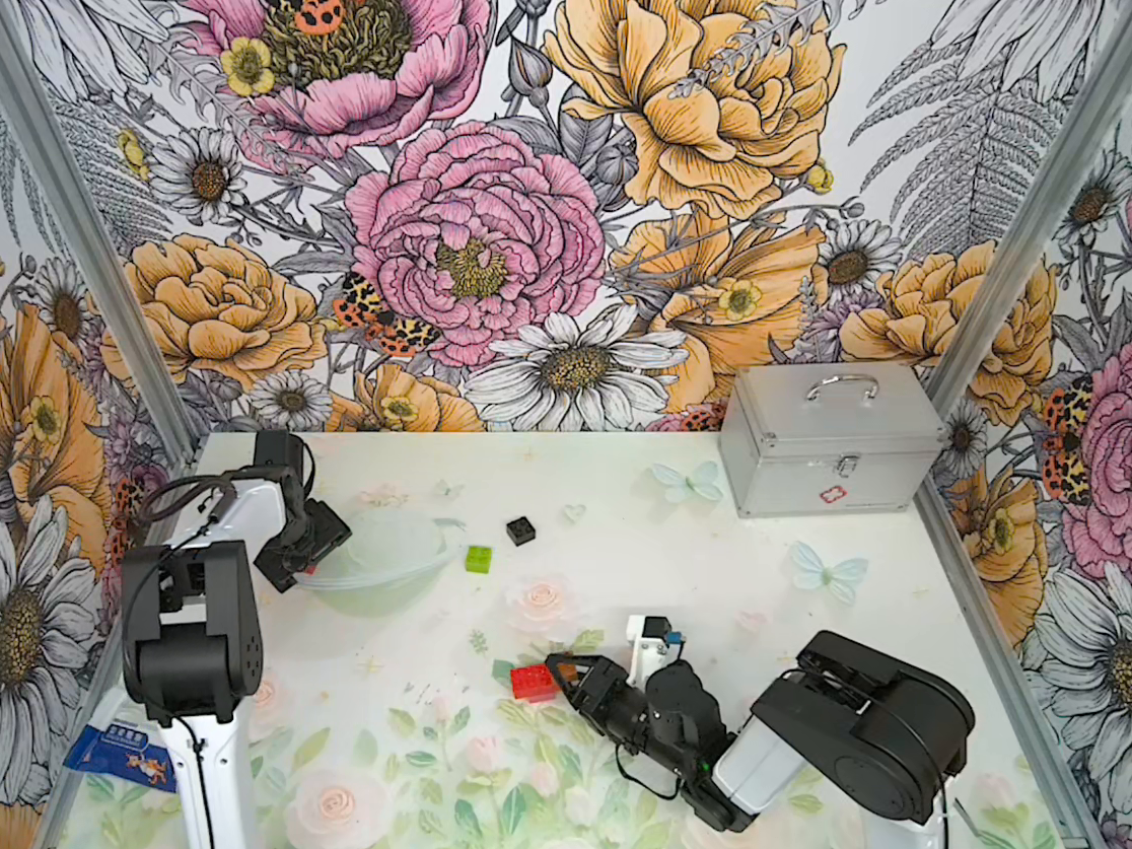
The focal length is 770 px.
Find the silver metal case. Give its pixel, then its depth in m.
(829, 438), 1.053 m
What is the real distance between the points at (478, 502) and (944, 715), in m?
0.737
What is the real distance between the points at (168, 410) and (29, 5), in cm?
54.4
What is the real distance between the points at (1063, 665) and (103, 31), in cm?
132.7
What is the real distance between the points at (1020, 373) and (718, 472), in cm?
41.9
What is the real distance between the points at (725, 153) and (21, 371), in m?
0.859
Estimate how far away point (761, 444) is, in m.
1.043
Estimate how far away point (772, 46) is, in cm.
83.9
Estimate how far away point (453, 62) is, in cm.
84.7
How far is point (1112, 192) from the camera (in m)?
0.873
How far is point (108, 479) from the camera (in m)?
1.064
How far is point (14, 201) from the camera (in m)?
0.861
